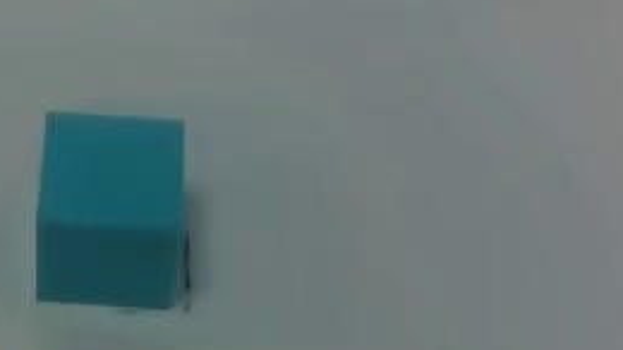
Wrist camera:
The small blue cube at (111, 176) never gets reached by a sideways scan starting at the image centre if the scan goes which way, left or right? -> right
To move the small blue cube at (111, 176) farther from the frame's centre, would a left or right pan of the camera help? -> right
